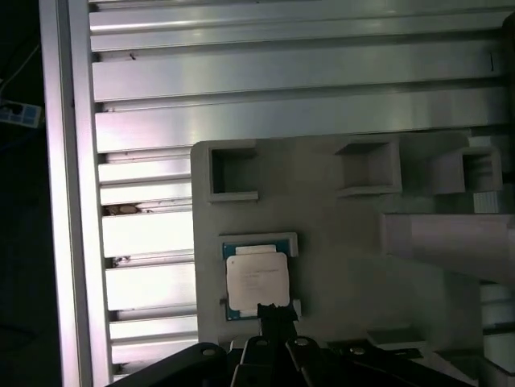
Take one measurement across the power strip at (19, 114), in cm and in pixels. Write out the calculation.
Physical size: about 6.8 cm
Edge pixels: (18, 124), (22, 103)
Size in pixels = sqrt((22 - 18)^2 + (124 - 103)^2) = 21 px
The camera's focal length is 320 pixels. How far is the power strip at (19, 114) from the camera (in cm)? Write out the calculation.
Depth = focal length * physical size / size in pixels = 320 * 6.8 / 21 = 103.6 cm
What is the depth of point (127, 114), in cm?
24.4
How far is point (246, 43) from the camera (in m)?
0.251
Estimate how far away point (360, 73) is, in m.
0.253
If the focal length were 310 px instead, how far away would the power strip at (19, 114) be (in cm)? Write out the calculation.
Depth = focal length * physical size / size in pixels = 310 * 6.8 / 21 = 100.4 cm
